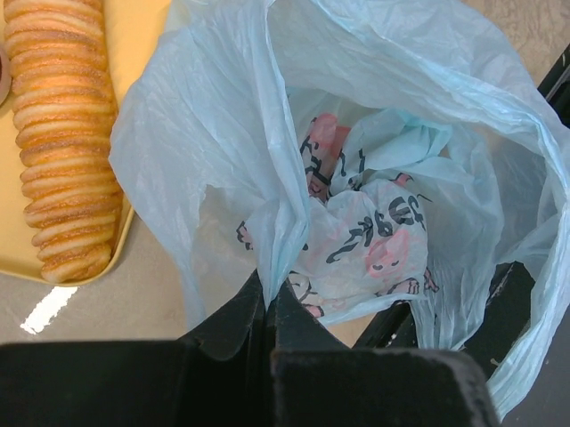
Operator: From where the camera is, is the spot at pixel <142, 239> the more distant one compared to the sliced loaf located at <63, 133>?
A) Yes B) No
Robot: A)
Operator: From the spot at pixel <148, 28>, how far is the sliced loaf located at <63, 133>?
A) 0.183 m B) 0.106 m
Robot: B)
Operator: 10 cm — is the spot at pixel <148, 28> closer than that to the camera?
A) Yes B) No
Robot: B)
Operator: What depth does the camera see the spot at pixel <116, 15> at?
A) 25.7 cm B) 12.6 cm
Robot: A)
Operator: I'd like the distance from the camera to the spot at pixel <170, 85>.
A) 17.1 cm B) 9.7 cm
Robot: A)
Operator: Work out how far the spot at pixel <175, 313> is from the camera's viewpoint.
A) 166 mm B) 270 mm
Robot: B)
